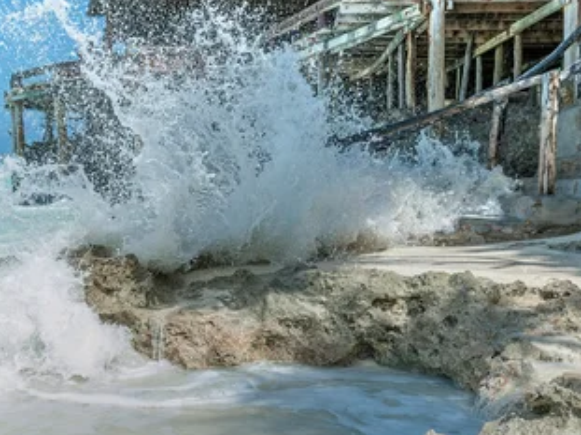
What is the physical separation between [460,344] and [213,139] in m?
2.60

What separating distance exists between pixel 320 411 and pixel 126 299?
159cm

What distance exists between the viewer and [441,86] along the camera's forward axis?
39.0 ft

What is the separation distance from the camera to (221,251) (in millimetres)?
5578

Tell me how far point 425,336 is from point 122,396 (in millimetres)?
1668

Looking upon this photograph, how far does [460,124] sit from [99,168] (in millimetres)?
8106

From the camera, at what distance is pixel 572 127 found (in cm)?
746

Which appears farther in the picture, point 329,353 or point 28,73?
point 28,73

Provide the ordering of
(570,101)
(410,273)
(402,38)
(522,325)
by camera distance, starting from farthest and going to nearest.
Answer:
(402,38), (570,101), (410,273), (522,325)

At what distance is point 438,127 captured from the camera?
10688mm

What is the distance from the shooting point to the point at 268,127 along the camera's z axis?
242 inches

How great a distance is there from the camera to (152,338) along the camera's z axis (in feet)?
14.7

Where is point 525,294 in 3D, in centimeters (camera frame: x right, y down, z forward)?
(123, 41, 426)

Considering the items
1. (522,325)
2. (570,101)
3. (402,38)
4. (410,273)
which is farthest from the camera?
(402,38)

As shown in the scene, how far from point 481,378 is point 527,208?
3373mm

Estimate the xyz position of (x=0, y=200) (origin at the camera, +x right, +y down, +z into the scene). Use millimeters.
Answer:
(-2420, -148, 6259)

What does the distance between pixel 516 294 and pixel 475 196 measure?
325 cm

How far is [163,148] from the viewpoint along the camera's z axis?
5.60 meters

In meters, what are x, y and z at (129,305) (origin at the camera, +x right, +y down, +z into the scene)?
(-0.99, 0.54, 4.69)

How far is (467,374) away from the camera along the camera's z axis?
156 inches

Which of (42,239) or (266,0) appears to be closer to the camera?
(42,239)

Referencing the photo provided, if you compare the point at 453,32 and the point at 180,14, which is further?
the point at 180,14

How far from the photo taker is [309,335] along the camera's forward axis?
14.7ft
